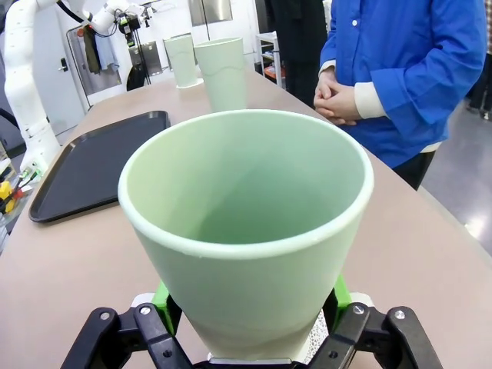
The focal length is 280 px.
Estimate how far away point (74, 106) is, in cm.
351.6
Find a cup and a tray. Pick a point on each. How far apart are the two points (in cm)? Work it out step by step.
Cup: pixel (219, 57), depth ~ 42.0 cm
Tray: pixel (81, 182), depth ~ 42.2 cm
Offset in the image plane ~ 31.7 cm
Depth offset = 42.2 - 42.0 = 0.2 cm
Total distance = sqrt(offset in the image plane**2 + depth offset**2) = sqrt(31.7**2 + 0.2**2) = 31.7 cm
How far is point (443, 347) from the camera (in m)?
0.16
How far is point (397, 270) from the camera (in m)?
0.23
